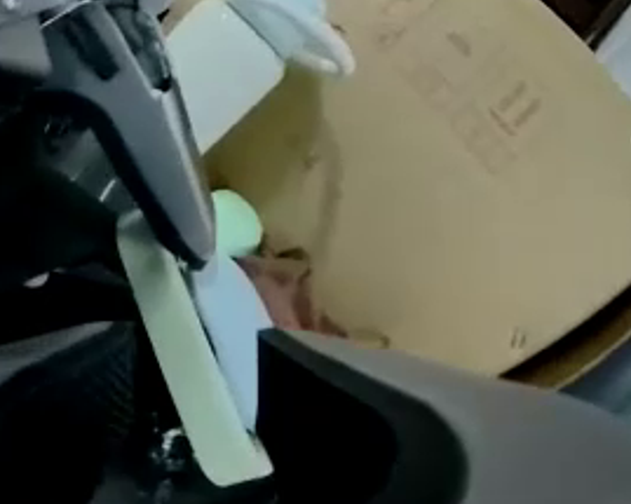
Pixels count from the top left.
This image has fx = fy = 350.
**Question:** Which is at a greater distance from the camera, the surface at (345, 132) or the dish at pixel (193, 350)?
**Answer:** the surface at (345, 132)

**Question:** What's the z-distance of the surface at (294, 207) from the camera?
**Answer:** ~33.0 centimetres

**Question:** Can you tell how far the surface at (226, 113) is from the camera?
**Answer:** ~24.0 centimetres

**Question:** How far is the dish at pixel (193, 350) located from the surface at (404, 62)?
**Answer:** ~26.1 centimetres

**Question:** What's the range from the camera to the surface at (404, 62)?
**Answer:** ~27.0 centimetres

**Question:** For my depth test, please say which of the surface at (179, 298) and the surface at (186, 45) is the farther object.
**Answer:** the surface at (186, 45)

